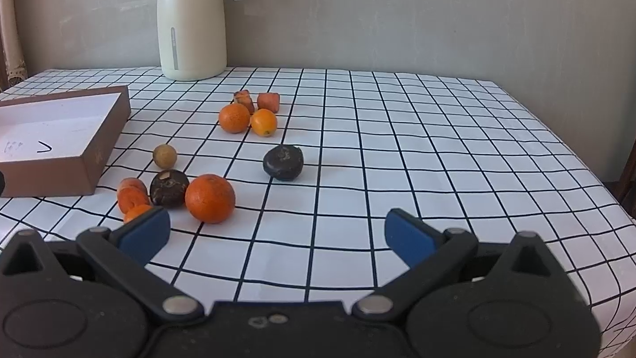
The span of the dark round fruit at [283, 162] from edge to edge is 4 centimeters.
